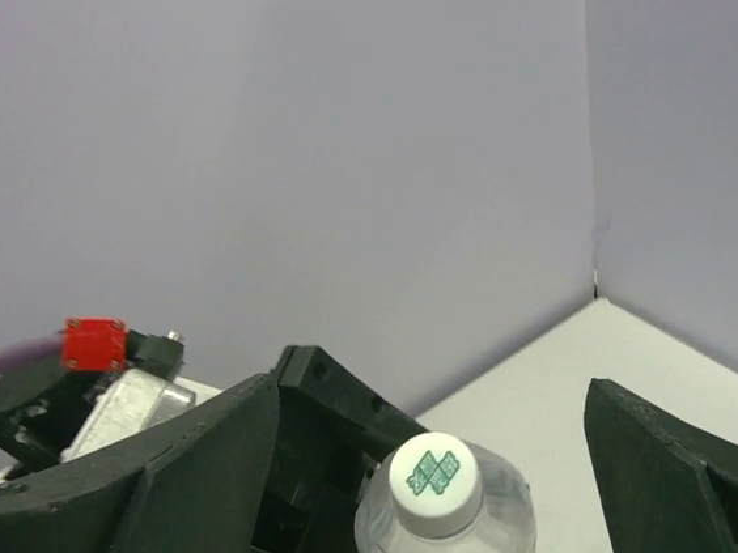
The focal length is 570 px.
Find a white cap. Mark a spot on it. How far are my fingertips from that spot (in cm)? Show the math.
Where the fingertips would meet: pixel (429, 382), depth ≈ 14.9 cm
White cap: pixel (435, 484), depth ≈ 18.2 cm
Ahead = object depth − fingertip depth = 18.2 − 14.9 = 3.3 cm
Right of the fingertips ≈ 0.1 cm
Down from the fingertips ≈ 3.7 cm
Total distance = √(ahead² + right² + down²) = √(3.3² + 0.1² + 3.7²) = 5.0 cm
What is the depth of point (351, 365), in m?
0.798
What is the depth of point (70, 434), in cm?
24.7
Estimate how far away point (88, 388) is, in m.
0.238
